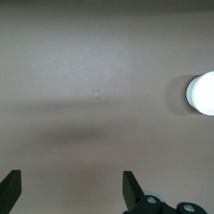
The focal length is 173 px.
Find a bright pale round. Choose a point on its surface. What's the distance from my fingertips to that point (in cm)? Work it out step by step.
Where the fingertips would meet: at (72, 174), depth ≈ 16.4 cm
Bright pale round: at (206, 93), depth ≈ 50.4 cm
Forward = object depth − fingertip depth = 50.4 − 16.4 = 34.0 cm
Right of the fingertips ≈ 37.3 cm
Down from the fingertips ≈ -10.7 cm
Total distance = √(forward² + right² + down²) = √(34.0² + 37.3² + (-10.7)²) = 51.6 cm
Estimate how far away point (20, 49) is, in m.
0.481
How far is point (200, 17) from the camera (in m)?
0.483
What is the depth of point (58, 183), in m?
0.550
